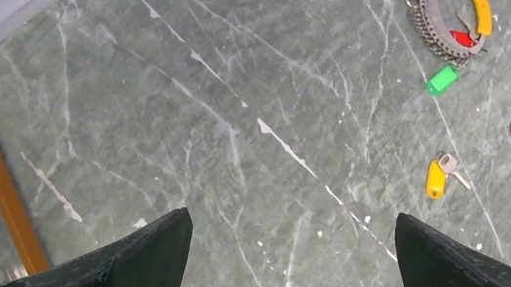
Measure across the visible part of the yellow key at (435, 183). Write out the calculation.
Physical span ≈ 4.2 cm
Edge pixels: (433, 198), (438, 165)
Span in pixels = sqrt((438 - 433)^2 + (198 - 165)^2) = 33 px
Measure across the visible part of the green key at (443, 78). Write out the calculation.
Physical span ≈ 4.7 cm
Edge pixels: (429, 92), (455, 68)
Span in pixels = sqrt((455 - 429)^2 + (92 - 68)^2) = 35 px
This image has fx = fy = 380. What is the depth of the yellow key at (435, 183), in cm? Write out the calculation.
Depth = focal length * physical span / span in pixels = 380 * 4.2 / 33 = 48.4 cm
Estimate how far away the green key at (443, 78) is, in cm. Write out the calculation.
Depth = focal length * physical span / span in pixels = 380 * 4.7 / 35 = 51.0 cm
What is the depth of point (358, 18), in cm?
48.6
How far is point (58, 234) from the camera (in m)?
0.420
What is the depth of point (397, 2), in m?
0.494
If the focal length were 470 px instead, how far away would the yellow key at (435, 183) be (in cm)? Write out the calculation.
Depth = focal length * physical span / span in pixels = 470 * 4.2 / 33 = 59.8 cm
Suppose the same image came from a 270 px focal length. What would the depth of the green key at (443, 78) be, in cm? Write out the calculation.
Depth = focal length * physical span / span in pixels = 270 * 4.7 / 35 = 36.3 cm
